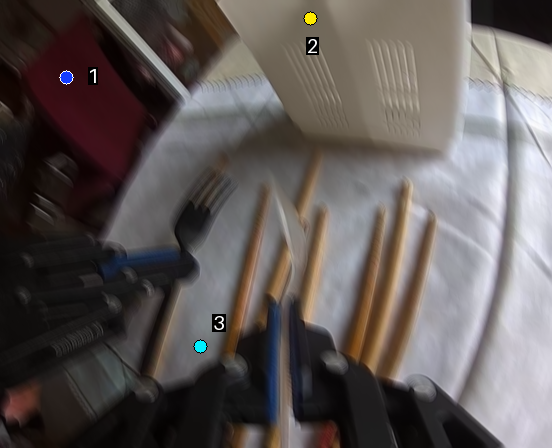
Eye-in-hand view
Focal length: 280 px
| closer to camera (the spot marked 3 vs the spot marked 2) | the spot marked 2 |
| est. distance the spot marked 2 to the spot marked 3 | 22.9 cm |
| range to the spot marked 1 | 64.1 cm |
